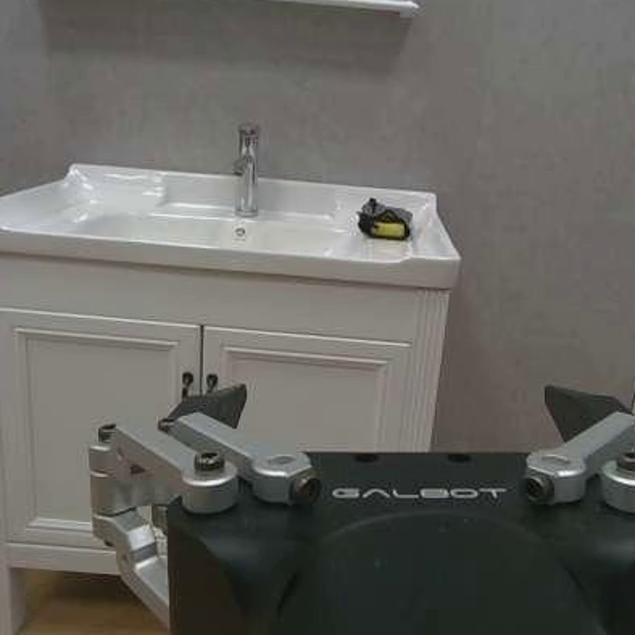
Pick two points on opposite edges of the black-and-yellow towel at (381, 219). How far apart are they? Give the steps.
Physical size ≈ 9.4 cm
Opposite edges: (358, 217), (410, 223)
Size in pixels = √((410 - 358)² + (223 - 217)²) = 52 px
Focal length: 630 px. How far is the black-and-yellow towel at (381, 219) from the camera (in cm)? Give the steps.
Depth = focal length × physical size / size in pixels = 630 × 9.4 / 52 = 113.9 cm
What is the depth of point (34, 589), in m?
1.119
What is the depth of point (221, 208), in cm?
124.4
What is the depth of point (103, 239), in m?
0.870
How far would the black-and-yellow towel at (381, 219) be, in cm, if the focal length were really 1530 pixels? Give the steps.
Depth = focal length × physical size / size in pixels = 1530 × 9.4 / 52 = 276.6 cm
